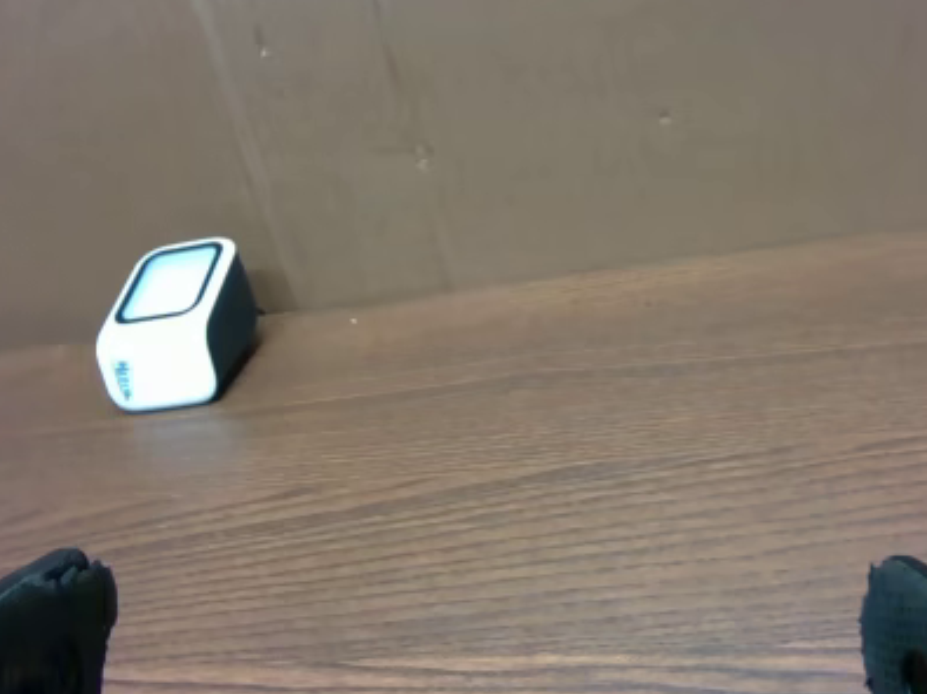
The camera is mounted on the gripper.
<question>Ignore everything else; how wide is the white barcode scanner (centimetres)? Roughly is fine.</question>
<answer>12</answer>
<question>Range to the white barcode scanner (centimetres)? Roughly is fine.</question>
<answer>54</answer>
